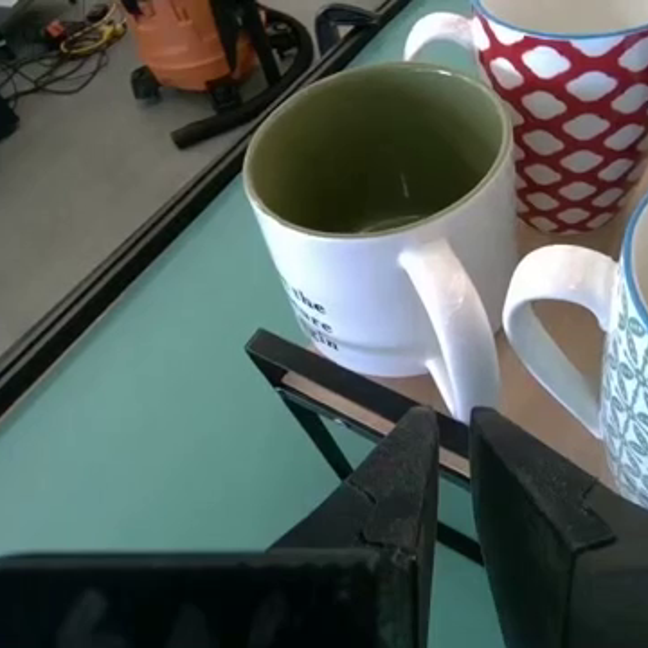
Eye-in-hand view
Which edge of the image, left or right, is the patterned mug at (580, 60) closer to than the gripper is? Right
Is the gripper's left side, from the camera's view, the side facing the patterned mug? No
